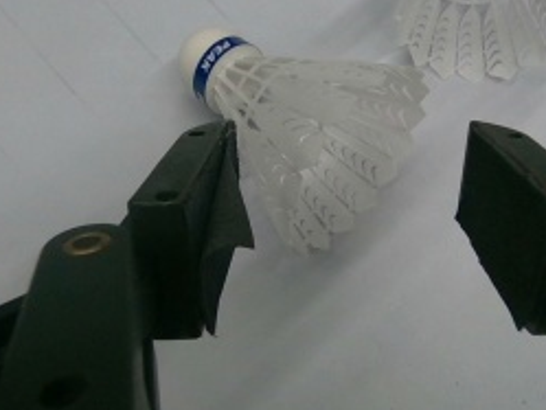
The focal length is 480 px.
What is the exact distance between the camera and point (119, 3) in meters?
0.184

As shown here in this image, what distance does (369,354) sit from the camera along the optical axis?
0.153m

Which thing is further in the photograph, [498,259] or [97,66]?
[97,66]

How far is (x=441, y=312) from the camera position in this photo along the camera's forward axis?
6.15 inches

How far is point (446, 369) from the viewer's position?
152 millimetres

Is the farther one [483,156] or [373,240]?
[373,240]

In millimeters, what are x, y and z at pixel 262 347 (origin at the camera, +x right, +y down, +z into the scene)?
(-3, 45, 154)

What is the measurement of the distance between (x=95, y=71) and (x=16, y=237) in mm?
63

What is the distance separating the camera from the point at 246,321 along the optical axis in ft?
0.513

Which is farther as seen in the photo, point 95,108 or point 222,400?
point 95,108

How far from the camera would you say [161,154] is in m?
0.170

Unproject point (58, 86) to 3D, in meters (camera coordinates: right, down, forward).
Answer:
(-0.075, -0.042, 0.176)

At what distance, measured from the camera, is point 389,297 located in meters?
0.158

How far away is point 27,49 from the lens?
0.180 meters

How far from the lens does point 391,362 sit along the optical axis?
0.152 meters

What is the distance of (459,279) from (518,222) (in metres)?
0.081

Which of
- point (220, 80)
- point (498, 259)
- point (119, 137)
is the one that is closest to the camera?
point (498, 259)

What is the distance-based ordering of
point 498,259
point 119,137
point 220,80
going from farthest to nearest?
1. point 119,137
2. point 220,80
3. point 498,259

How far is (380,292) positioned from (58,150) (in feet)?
0.392

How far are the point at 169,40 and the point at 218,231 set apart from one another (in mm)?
109

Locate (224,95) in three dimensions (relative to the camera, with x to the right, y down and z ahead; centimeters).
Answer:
(-1.4, -3.4, 14.8)

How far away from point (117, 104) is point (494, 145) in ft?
0.431

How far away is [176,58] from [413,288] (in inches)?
4.67
